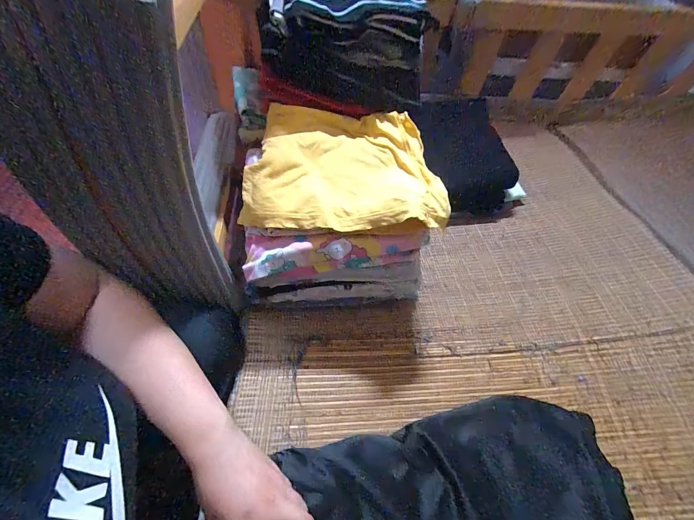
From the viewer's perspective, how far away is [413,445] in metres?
0.409

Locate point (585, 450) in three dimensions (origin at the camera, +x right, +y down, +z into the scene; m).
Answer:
(0.312, 0.249, 0.415)

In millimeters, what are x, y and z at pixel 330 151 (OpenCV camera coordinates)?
(-23, -156, 453)

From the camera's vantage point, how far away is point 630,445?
0.419 meters

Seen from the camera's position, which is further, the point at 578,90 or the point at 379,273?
the point at 578,90

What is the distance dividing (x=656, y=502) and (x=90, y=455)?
1.982 feet

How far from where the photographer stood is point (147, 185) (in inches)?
10.53

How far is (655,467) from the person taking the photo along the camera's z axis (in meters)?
0.405

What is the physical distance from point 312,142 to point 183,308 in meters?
0.281

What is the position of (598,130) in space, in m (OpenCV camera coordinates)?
(0.648, -0.335, 0.817)

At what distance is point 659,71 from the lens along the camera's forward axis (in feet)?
2.470

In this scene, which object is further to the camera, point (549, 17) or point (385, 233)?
point (549, 17)

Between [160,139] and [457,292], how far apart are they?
477 millimetres

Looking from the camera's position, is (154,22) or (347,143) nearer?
(154,22)

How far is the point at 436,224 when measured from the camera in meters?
0.390

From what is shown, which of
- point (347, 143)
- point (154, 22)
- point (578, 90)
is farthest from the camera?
point (578, 90)

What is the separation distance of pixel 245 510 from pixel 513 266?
537mm

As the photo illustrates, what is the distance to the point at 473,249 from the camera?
23.49 inches

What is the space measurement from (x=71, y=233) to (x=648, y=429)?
71.8 cm

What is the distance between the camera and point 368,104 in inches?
24.22

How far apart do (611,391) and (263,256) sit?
0.525 meters

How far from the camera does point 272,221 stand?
14.94 inches

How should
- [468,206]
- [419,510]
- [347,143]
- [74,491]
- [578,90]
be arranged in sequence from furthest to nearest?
[578,90], [468,206], [347,143], [419,510], [74,491]
